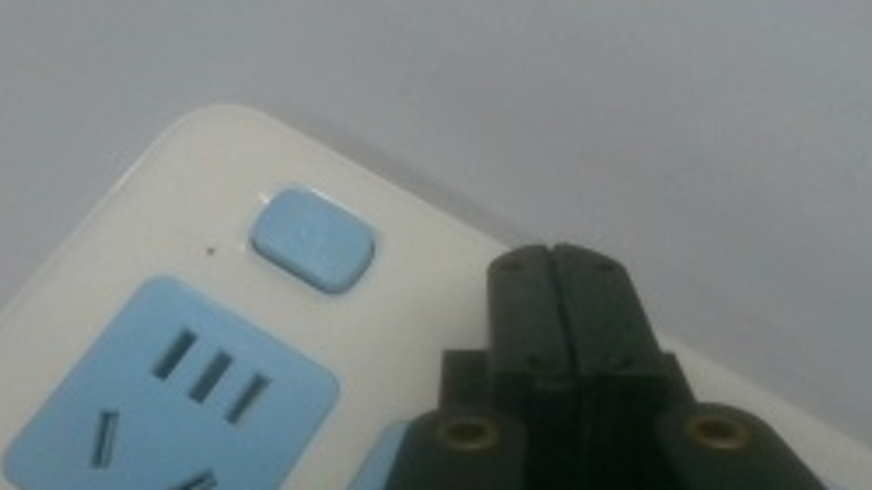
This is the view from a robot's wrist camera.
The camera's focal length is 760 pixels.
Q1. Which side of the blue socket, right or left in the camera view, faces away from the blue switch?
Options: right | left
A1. left

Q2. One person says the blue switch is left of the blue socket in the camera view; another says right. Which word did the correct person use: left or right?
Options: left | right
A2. right

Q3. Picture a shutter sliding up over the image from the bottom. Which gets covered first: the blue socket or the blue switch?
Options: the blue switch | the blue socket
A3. the blue socket

